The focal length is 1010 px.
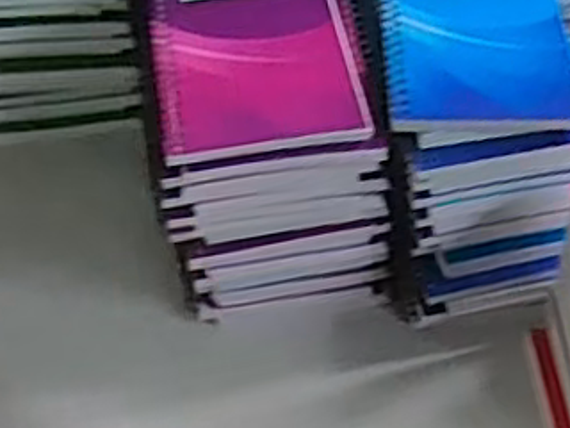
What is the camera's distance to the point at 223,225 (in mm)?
436

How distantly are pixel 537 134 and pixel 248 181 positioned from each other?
12.2 cm

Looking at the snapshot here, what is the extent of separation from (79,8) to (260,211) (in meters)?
0.17

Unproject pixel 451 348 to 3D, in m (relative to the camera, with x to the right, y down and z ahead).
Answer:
(0.076, 0.062, 0.461)

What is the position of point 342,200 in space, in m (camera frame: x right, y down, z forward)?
(0.025, -0.006, 0.437)

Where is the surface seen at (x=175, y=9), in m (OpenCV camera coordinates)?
(-0.049, -0.092, 0.463)

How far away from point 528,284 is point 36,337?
0.22 metres

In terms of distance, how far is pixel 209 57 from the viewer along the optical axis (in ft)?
1.43

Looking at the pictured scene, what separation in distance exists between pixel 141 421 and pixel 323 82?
164mm

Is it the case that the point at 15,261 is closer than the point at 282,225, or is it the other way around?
the point at 282,225

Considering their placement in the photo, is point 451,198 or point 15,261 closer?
point 451,198

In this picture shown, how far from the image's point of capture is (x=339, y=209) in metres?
0.44

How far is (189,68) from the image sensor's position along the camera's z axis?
43.0 cm

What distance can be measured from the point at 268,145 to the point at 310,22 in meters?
0.08

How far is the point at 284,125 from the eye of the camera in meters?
0.41

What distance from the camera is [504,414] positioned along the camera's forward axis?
1.435 ft

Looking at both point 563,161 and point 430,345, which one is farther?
point 430,345

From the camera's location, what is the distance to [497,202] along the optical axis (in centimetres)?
43.8

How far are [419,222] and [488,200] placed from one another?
3.2 centimetres

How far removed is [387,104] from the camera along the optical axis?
1.360ft

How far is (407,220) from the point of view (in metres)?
0.45
